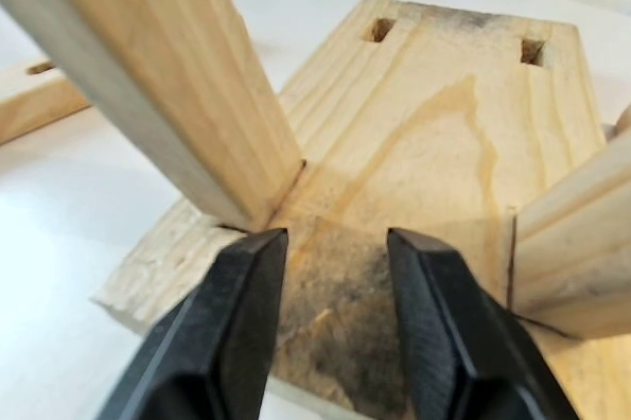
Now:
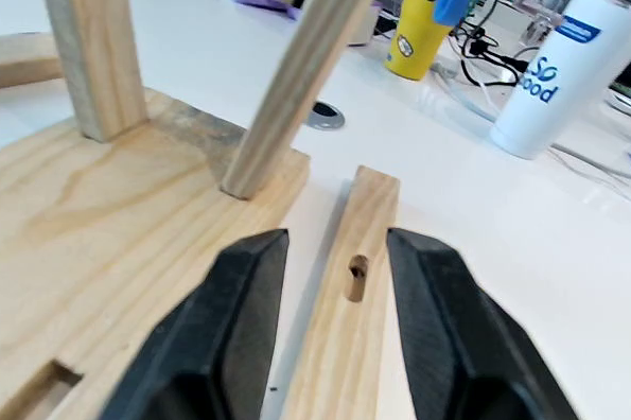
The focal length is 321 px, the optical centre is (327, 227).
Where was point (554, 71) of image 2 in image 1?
out of view
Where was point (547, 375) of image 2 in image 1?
on the gripper
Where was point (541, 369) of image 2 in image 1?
on the gripper
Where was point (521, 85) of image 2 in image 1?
out of view
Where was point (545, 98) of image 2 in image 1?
out of view
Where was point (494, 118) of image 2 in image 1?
out of view
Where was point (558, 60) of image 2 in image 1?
out of view
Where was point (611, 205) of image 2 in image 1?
out of view
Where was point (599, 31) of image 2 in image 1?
out of view
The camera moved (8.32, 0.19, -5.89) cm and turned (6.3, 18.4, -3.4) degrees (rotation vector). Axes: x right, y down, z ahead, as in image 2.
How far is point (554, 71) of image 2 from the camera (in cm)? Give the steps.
Same point in image 1: out of view, so can't triangulate
Depth by eye ≈ 33.1 cm
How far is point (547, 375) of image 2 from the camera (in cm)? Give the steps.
Same point in image 1: it moves with the camera, so can't triangulate
Depth by eye ≈ 5.5 cm
